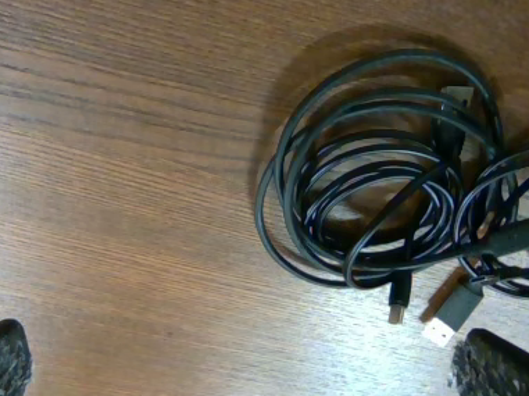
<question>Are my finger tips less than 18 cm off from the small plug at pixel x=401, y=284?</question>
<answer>Yes.</answer>
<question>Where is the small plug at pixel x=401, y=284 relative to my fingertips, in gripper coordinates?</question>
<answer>Right by 6.9 cm, then down by 5.8 cm, then forward by 9.7 cm.</answer>
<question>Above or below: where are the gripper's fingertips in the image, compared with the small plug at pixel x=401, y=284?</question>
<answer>Below.</answer>
